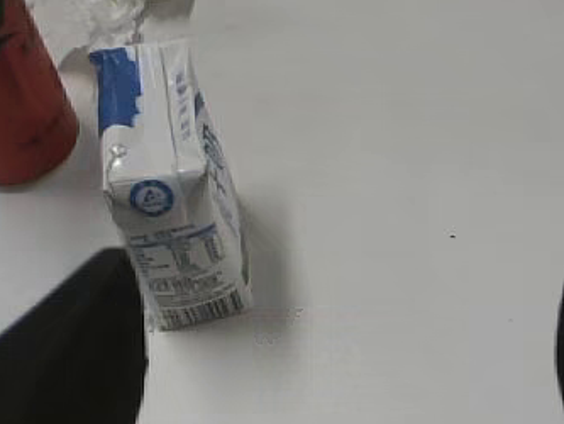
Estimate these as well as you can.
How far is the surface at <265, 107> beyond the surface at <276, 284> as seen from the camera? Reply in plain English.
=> Estimated 2.2 inches.
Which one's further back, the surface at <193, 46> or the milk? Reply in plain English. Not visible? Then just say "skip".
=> The surface at <193, 46>, it's more distant.
